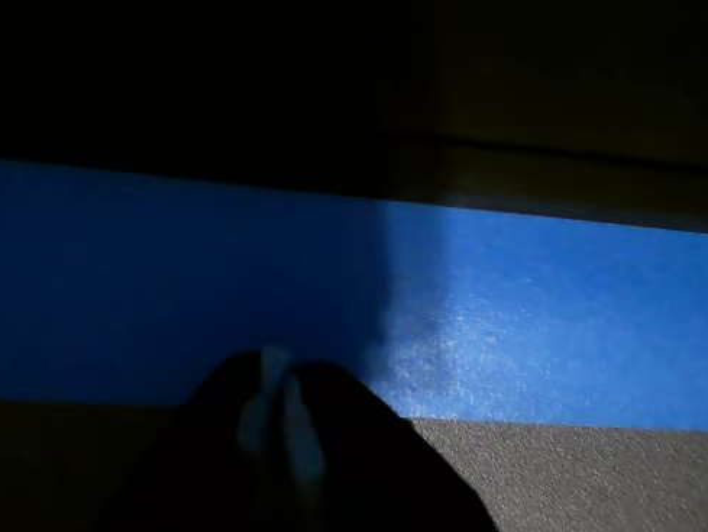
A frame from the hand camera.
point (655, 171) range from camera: 0.120 m.
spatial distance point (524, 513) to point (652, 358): 0.049 m.
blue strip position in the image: (597, 331)
